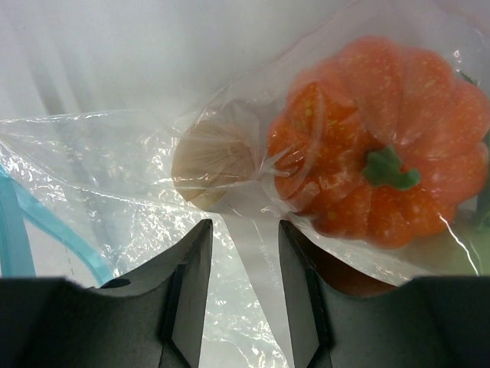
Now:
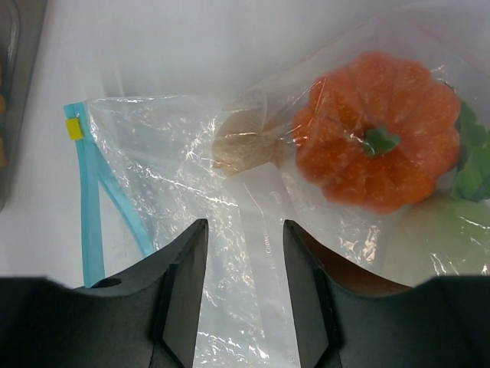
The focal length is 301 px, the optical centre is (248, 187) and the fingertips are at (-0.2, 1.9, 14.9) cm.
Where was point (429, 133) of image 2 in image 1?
[451, 155]
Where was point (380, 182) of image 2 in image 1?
[385, 216]
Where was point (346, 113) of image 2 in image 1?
[339, 131]
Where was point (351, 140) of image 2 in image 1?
[346, 166]
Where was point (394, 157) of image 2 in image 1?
[405, 187]
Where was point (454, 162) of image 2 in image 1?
[482, 186]
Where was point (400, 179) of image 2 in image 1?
[412, 212]
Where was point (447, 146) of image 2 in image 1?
[476, 170]
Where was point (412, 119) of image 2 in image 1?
[429, 138]
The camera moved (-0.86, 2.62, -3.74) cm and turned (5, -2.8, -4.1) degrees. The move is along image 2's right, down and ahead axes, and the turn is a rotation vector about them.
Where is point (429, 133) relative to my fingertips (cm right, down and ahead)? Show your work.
Same point in image 1: (451, 155)
Lens distortion: small
With the camera's turn undone = (451, 155) rotated by (-5, 2.8, 4.1) degrees = (473, 196)
Parallax in y = 196 - 133 = 63 px
Pixels from centre = 196 - 187 = 9 px
Depth = (focal length * move down - pixels from centre * move ahead) / parallax = (301 * 2.62 - 9 * (-3.74)) / 63 = (788.62 - (-33.66)) / 63 = 822.28 / 63 = 13.1 cm
Right of the camera = (x - centre x) * depth / focal length = (429 - 248) * 13.1 / 301 = 7.9 cm
Down from the camera = (y - centre y) * depth / focal length = (133 - 187) * 13.1 / 301 = -2.4 cm
From the fingertips = (right, down, depth) - fingertips = (7.9, -2.4, 13.1) - (-0.2, 1.9, 14.9) = (8.1, -4.3, -1.8) cm
Between the fingers? no
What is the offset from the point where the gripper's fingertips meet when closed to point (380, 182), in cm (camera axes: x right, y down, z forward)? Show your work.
Same point in image 1: (385, 216)
Lens distortion: small
With the camera's turn undone = (385, 216) rotated by (-5, 2.8, 4.1) degrees = (402, 255)
Parallax in y = 255 - 182 = 73 px
Pixels from centre = 255 - 187 = 68 px
Depth = (focal length * move down - pixels from centre * move ahead) / parallax = (301 * 2.62 - 68 * (-3.74)) / 73 = (788.62 - (-254.32)) / 73 = 1042.94 / 73 = 14.3 cm
Right of the camera = (x - centre x) * depth / focal length = (380 - 248) * 14.3 / 301 = 6.3 cm
Down from the camera = (y - centre y) * depth / focal length = (182 - 187) * 14.3 / 301 = -0.2 cm
From the fingertips = (right, down, depth) - fingertips = (6.3, -0.2, 14.3) - (-0.2, 1.9, 14.9) = (6.5, -2.1, -0.6) cm
Between the fingers? no
